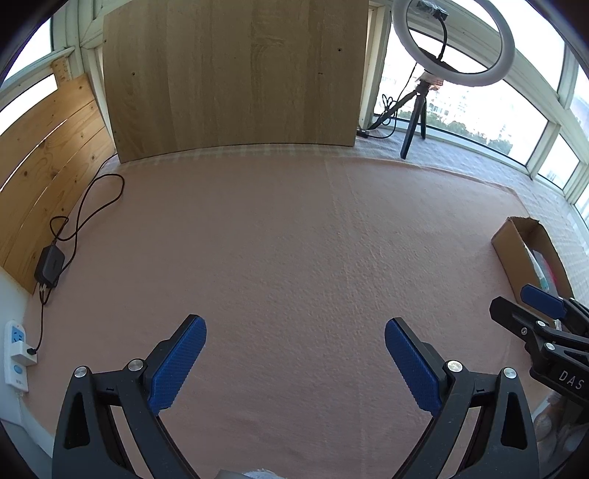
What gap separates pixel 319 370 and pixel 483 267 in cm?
29.9

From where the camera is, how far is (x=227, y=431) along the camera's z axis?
0.155 meters

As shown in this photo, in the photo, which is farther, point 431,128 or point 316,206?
point 431,128

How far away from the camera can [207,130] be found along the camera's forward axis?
1.269ft

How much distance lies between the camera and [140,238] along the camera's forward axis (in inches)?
10.82

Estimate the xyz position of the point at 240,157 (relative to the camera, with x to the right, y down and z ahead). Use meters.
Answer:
(-0.102, -0.177, 0.391)

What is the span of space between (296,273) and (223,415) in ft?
0.567

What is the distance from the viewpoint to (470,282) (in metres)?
0.253

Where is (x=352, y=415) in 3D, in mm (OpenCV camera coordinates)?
(54, 154, 169)

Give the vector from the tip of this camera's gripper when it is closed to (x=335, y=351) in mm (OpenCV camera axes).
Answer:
(39, 63, 76)

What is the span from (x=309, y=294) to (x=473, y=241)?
0.300 metres

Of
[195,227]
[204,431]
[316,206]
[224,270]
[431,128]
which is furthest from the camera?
[431,128]

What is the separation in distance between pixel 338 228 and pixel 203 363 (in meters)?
0.229

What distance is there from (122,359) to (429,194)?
1.731ft

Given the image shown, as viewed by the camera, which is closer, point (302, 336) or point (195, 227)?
point (302, 336)

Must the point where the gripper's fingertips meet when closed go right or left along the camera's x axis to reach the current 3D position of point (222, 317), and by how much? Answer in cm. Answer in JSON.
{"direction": "left", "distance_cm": 7.7}

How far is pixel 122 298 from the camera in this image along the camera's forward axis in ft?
0.726

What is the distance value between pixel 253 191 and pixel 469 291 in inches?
13.94

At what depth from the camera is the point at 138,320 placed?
209mm

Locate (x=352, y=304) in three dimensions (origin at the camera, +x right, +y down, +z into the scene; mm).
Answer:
(61, 57, 236)

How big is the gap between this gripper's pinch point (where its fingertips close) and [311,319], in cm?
10.3

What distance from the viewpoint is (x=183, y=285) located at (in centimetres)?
23.9

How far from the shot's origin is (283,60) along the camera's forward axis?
0.300 metres

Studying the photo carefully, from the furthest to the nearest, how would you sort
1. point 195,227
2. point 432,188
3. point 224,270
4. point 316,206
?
point 432,188
point 316,206
point 195,227
point 224,270

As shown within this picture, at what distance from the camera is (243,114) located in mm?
372

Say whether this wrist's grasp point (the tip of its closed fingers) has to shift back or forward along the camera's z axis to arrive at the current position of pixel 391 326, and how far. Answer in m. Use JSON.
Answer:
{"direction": "back", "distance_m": 0.029}

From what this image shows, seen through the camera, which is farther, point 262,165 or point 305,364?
point 262,165
